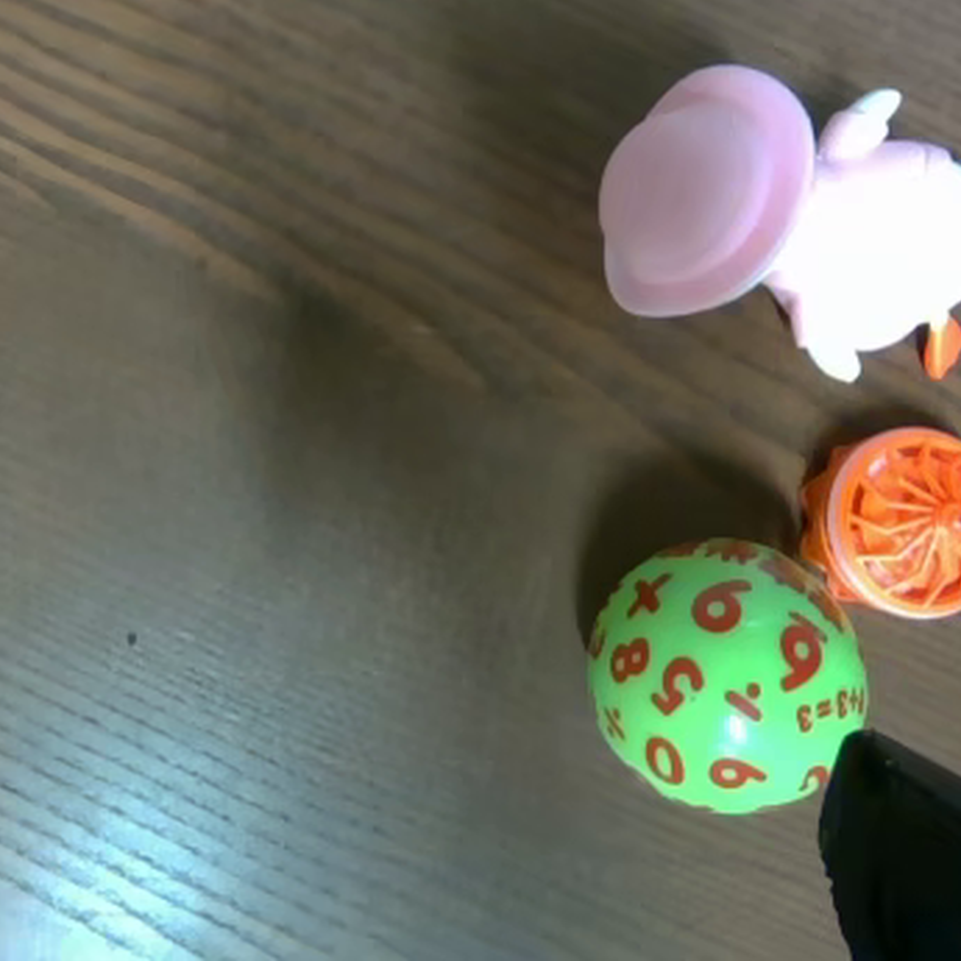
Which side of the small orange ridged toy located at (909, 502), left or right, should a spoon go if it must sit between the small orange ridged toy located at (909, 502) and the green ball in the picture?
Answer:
left
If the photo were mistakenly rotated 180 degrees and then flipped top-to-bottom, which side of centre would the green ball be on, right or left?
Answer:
left
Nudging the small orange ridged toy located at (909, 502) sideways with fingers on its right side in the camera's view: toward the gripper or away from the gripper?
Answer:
toward the gripper
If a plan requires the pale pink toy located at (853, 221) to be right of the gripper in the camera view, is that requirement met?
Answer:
yes
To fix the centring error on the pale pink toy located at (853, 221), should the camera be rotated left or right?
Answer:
right
